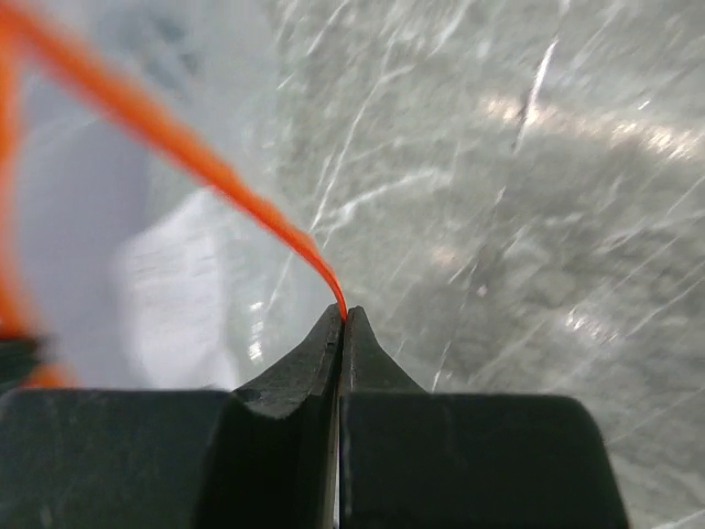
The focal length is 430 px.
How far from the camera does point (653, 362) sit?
0.196 meters

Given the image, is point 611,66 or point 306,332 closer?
point 611,66

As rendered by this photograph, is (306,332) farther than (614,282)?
Yes

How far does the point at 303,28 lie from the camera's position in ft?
1.122

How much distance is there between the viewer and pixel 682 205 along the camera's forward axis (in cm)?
18.3

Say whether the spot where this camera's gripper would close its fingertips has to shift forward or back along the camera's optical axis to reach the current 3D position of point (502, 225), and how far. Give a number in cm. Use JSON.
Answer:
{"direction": "forward", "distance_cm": 9.3}

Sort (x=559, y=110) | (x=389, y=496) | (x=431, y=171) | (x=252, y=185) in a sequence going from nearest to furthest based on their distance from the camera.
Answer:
(x=389, y=496), (x=559, y=110), (x=431, y=171), (x=252, y=185)

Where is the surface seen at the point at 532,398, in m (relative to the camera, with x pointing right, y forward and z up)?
(0.013, 0.034, -0.011)

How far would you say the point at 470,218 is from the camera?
0.255 metres

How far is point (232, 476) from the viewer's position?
36 mm

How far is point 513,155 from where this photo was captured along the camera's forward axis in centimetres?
23.3

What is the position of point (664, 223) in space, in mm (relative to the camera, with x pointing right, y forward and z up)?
(134, 188, 17)

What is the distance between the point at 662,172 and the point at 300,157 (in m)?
0.256

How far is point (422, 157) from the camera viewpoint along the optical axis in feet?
0.901

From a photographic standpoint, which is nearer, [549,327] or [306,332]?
[549,327]

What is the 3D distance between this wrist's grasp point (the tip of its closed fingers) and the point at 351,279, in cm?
18.2

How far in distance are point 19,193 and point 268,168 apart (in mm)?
364

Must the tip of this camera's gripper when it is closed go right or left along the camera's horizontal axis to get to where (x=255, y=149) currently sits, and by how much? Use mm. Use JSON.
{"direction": "left", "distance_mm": 94}

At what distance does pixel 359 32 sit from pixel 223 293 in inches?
11.12

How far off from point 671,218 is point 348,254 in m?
0.205

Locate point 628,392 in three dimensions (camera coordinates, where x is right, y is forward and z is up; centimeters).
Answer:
(12.8, 20.5, -6.3)

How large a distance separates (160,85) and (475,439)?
1.901 feet

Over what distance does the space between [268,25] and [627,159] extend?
1.024 ft

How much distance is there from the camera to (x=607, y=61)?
0.197m

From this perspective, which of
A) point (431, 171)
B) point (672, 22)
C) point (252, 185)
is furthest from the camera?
point (252, 185)

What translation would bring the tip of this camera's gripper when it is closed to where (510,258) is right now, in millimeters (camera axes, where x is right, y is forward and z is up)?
(89, 91, 21)

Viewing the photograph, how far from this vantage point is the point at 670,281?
0.189 m
